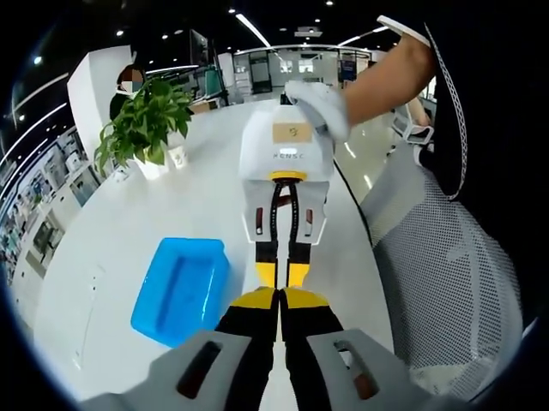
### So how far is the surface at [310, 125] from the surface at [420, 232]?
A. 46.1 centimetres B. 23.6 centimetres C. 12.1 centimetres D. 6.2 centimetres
B. 23.6 centimetres

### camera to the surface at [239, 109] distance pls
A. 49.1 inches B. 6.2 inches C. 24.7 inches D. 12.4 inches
A. 49.1 inches

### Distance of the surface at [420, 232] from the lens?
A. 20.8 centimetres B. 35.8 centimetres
A. 20.8 centimetres

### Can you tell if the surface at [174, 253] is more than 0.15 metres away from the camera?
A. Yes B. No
A. Yes

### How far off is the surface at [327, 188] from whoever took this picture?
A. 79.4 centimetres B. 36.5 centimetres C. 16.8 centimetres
C. 16.8 centimetres

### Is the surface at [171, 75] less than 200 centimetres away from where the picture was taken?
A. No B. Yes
A. No

